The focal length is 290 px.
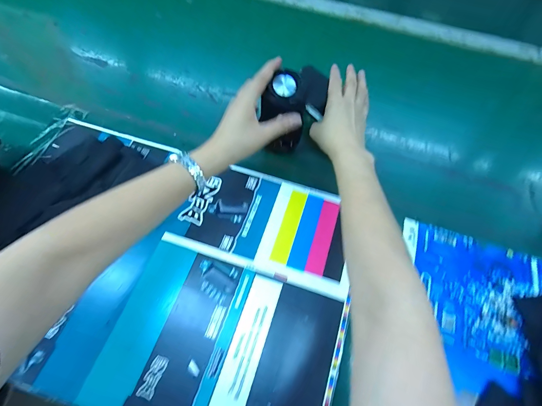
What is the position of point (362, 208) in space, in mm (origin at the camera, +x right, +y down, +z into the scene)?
(104, 6, 334)

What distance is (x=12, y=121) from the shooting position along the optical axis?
0.530 metres

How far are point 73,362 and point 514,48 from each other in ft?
3.316

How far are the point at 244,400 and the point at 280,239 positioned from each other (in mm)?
210

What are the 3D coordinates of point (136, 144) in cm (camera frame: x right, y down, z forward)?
(-23.6, -10.3, 51.7)

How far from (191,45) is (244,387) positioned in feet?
2.446

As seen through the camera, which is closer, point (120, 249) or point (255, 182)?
point (120, 249)

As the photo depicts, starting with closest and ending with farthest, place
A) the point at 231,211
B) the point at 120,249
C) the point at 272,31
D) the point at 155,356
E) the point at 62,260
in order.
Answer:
the point at 62,260 → the point at 120,249 → the point at 155,356 → the point at 231,211 → the point at 272,31

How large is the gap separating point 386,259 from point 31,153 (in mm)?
575

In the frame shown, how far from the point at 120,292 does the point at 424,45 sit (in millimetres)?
794

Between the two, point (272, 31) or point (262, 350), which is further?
point (272, 31)

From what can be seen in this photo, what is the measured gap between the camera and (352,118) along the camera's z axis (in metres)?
0.423

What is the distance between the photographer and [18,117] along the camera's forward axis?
0.534 meters

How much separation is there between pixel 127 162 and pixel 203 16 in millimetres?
461

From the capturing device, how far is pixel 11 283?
9.90 inches

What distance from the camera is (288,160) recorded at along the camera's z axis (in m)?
0.561

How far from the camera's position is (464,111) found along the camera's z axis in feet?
2.048

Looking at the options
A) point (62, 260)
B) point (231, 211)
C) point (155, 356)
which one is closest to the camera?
point (62, 260)

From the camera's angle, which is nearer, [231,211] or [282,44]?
[231,211]

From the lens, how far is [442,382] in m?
0.207

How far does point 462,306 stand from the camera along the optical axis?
1.348 ft

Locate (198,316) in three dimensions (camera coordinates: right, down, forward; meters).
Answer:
(-0.098, 0.153, 0.397)

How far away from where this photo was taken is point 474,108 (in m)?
0.616
